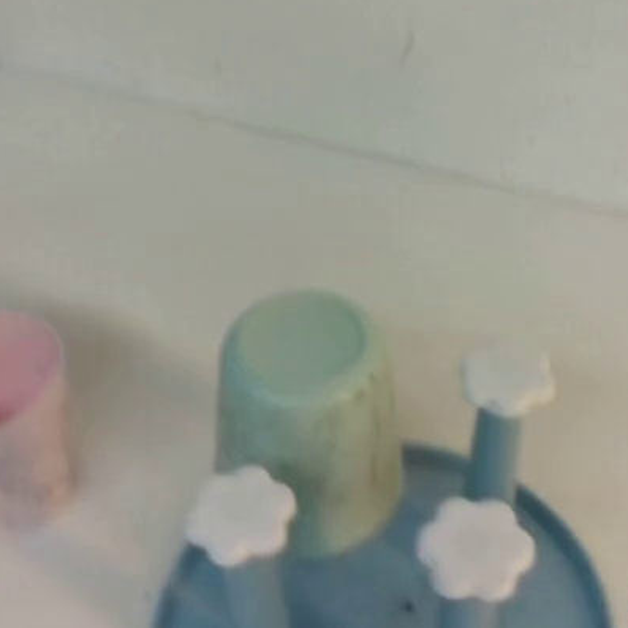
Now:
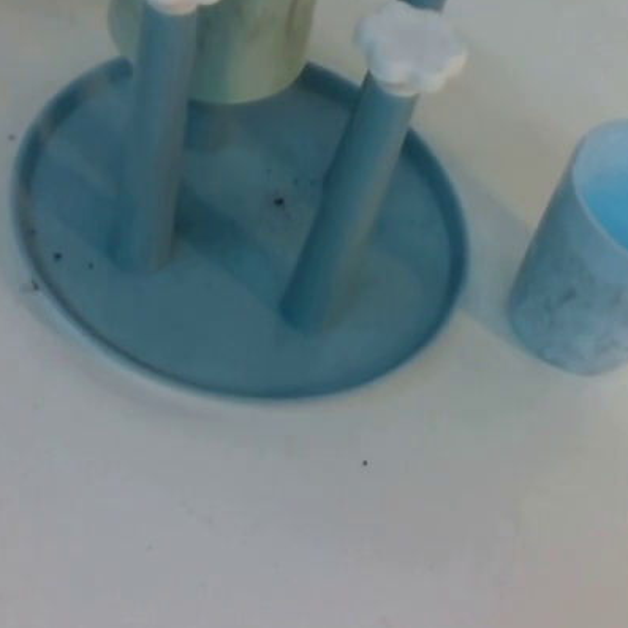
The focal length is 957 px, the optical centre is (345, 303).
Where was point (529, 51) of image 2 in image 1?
out of view
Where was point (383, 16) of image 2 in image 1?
[441, 523]
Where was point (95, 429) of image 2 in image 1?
out of view
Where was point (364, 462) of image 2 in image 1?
out of view
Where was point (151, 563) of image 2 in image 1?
out of view
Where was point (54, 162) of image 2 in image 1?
[189, 618]
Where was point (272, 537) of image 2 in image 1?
out of view
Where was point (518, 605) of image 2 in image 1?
out of view
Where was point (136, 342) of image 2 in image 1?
out of view
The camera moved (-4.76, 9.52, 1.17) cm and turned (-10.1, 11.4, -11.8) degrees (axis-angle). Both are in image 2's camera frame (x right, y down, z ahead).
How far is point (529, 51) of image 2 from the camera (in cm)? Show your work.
Same point in image 1: out of view, so can't triangulate
Depth ~ 52.4 cm
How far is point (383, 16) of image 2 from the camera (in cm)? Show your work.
Same point in image 1: (441, 523)
Lens distortion: small
Without the rotation = (441, 523) rotated by (10.1, -11.4, 11.8) degrees = (222, 347)
Parallax in y = 347 - 16 = 331 px
Pixels from centre = 347 - 303 = 44 px
Depth = (focal length * move down - pixels from centre * move ahead) / parallax = (957 * 9.52 - 44 * 1.17) / 331 = (9110.64 - 51.48) / 331 = 9059.16 / 331 = 27.4 cm
